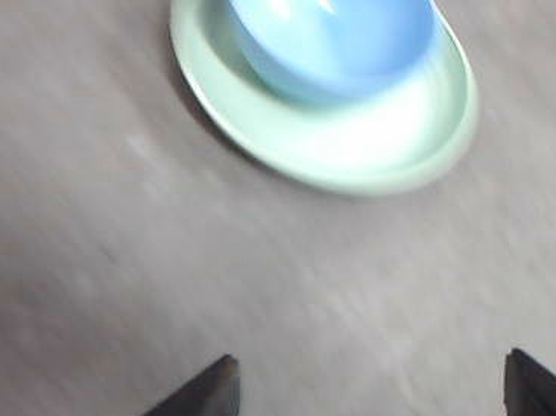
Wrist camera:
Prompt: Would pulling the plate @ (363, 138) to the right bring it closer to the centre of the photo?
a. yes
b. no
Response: b

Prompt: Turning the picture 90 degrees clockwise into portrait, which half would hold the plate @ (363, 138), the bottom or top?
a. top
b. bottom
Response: b

